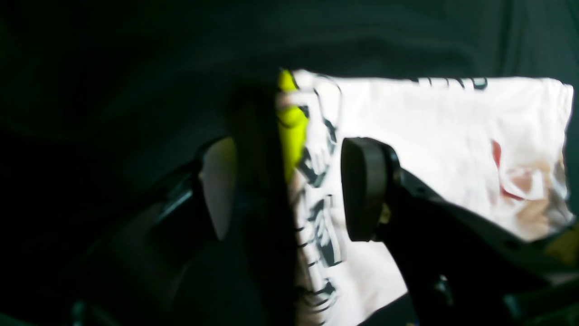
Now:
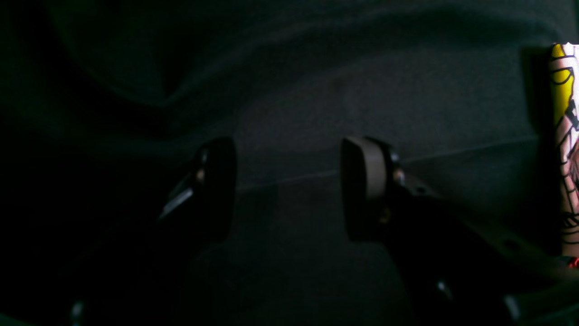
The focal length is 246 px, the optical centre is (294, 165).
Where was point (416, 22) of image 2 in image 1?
[351, 52]
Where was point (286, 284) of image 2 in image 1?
[229, 310]
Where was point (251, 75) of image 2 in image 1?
[187, 99]
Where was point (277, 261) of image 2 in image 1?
[219, 289]
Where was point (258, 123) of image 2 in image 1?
[195, 148]
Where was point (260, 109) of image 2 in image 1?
[197, 134]
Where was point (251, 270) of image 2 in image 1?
[191, 300]
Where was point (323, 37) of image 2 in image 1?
[262, 63]
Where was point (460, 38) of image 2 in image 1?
[389, 69]
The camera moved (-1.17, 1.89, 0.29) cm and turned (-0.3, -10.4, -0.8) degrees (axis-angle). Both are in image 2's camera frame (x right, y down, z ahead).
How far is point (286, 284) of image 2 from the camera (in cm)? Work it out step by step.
Match in image 1: (229, 310)
Lens distortion: small
Without the rotation = (229, 310) rotated by (0.3, 10.4, 0.8) degrees = (273, 303)
Parallax in y = 303 - 284 = 19 px
Pixels from centre = 303 - 165 = 138 px
Depth = (focal length × move down - pixels from centre × move ahead) / parallax = (246 × 1.89 - 138 × 0.29) / 19 = (464.94 - 40.02) / 19 = 424.92 / 19 = 22.4 cm
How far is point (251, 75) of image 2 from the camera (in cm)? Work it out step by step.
Match in image 1: (187, 99)
Lens distortion: small
Without the rotation = (187, 99) rotated by (0.3, 10.4, 0.8) degrees = (237, 100)
Parallax in y = 100 - 75 = 25 px
Pixels from centre = 100 - 165 = -65 px
Depth = (focal length × move down - pixels from centre × move ahead) / parallax = (246 × 1.89 - (-65) × 0.29) / 25 = (464.94 - (-18.85)) / 25 = 483.79 / 25 = 19.4 cm
